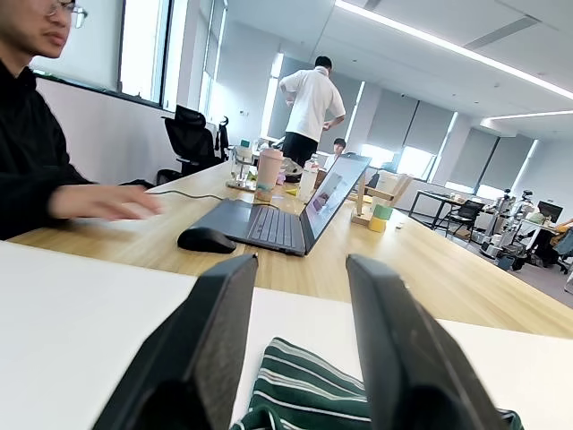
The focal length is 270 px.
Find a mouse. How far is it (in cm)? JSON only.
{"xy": [207, 238], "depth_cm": 44.1}
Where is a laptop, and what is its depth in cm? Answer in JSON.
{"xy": [286, 216], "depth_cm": 75.4}
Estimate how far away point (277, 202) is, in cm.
90.9
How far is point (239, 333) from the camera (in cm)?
8.0
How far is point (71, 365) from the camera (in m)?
0.209
